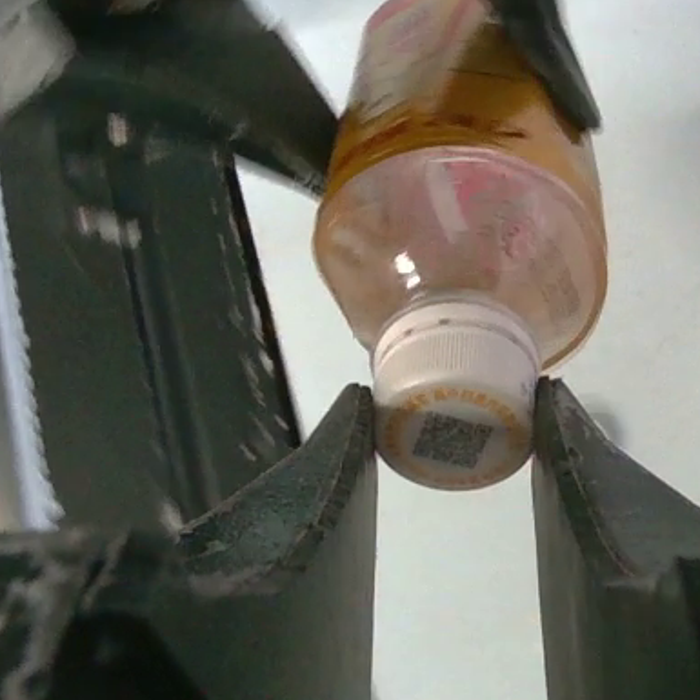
### what's the camera-frame offset from the white cap at (457, 355) to the printed code at (451, 439) (left/right, up/down, forward/back)? In cm, please.
Left 0.1 cm / down 1.4 cm / forward 0.1 cm

### Does the white cap at (457, 355) measure over 5 cm across?
No

